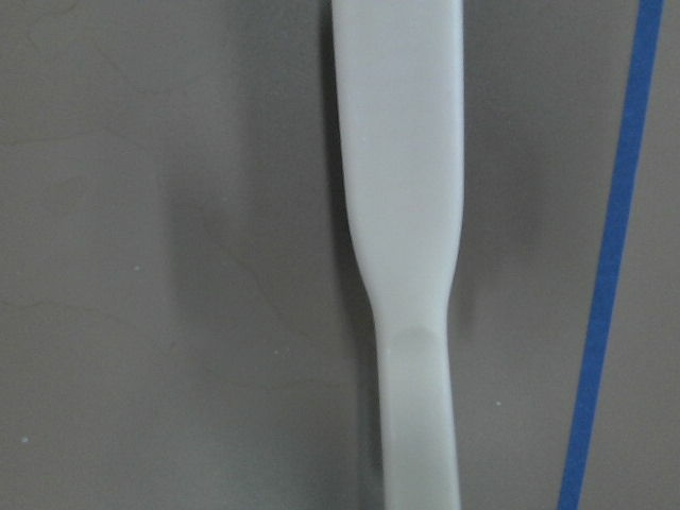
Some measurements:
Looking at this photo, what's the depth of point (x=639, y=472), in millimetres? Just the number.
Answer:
234
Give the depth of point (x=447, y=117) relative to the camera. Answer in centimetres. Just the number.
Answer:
15.6
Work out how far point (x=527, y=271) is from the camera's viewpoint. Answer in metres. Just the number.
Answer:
0.215
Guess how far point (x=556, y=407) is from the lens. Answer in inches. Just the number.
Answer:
8.9
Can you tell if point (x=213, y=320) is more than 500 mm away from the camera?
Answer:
No
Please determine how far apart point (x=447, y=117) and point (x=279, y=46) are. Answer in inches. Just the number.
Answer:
3.2
